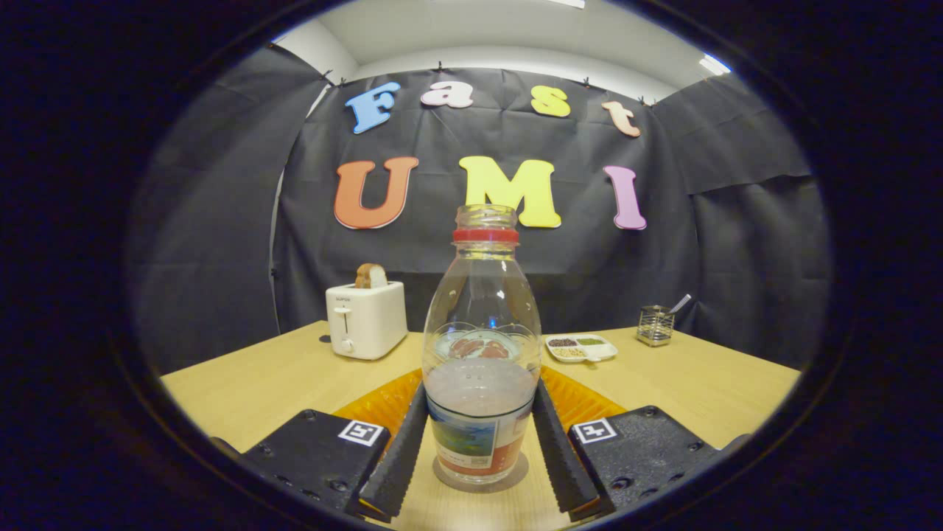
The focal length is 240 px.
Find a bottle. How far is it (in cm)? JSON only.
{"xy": [482, 319], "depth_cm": 9.7}
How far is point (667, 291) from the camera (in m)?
0.760
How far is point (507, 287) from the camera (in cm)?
10.2
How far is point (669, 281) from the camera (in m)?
0.761
